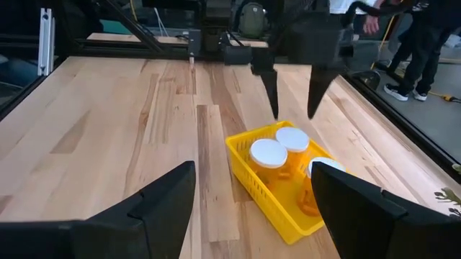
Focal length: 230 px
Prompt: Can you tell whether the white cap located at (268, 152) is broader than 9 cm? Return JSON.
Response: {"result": false}

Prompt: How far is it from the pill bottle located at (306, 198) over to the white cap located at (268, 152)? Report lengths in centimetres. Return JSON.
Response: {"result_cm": 8.1}

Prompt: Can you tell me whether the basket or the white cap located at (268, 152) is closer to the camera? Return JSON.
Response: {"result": "basket"}

